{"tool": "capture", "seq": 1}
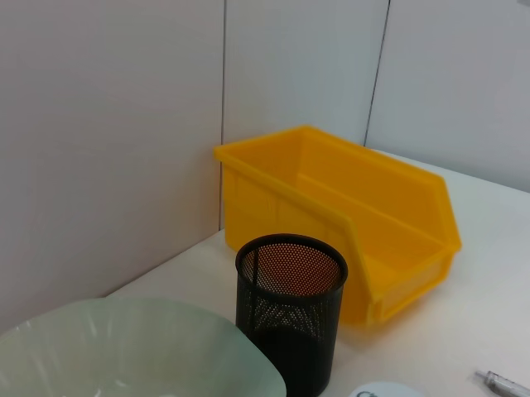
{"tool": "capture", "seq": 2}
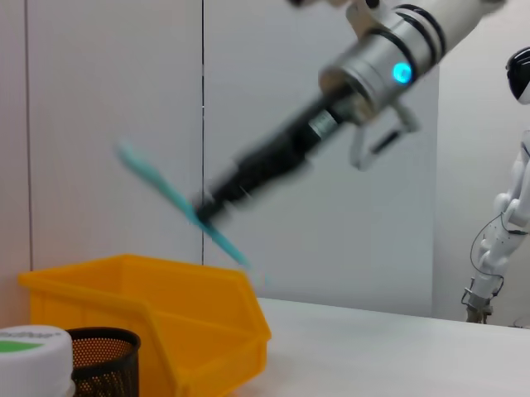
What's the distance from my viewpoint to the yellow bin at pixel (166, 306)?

Somewhere near 57.6 centimeters.

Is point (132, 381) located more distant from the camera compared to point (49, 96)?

nope

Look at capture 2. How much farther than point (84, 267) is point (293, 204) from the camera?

About 29.9 centimeters.

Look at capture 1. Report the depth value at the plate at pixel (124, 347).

Somewhere near 38.7 centimeters.

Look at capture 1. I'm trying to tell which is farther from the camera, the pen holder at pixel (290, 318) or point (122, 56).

Probably point (122, 56).

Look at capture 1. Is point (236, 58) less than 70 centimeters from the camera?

yep

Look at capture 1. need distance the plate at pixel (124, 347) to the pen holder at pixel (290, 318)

I'd say 13.3 centimeters.

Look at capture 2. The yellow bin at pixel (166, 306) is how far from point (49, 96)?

It comes to 26.9 centimeters.

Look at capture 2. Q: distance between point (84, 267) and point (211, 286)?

Straight line: 14.9 centimeters.

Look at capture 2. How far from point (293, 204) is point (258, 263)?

That's roughly 12.3 centimeters.

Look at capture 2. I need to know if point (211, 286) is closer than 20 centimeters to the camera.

nope

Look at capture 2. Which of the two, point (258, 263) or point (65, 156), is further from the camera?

It's point (258, 263).

